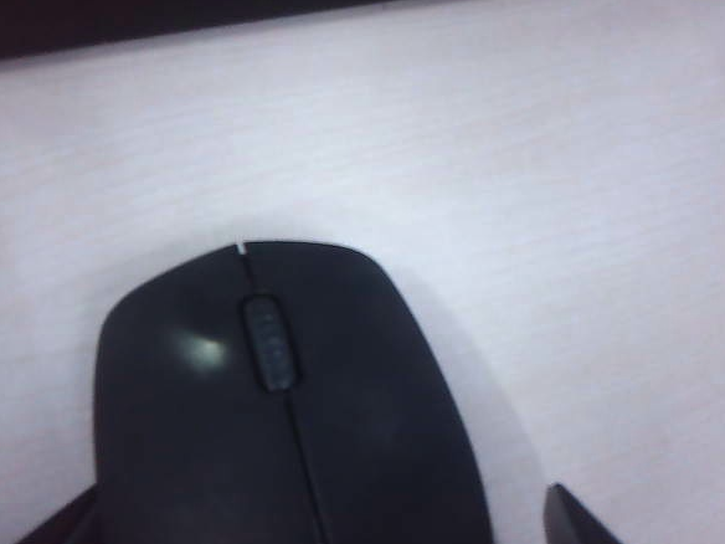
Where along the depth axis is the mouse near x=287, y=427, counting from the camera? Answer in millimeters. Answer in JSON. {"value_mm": 93}
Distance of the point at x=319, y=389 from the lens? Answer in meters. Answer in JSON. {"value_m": 0.098}
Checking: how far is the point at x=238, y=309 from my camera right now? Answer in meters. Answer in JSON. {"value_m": 0.102}
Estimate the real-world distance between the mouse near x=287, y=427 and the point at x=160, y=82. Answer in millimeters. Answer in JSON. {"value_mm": 94}
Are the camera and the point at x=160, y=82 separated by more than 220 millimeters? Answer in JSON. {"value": false}
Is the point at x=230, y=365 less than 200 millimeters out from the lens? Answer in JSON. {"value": true}
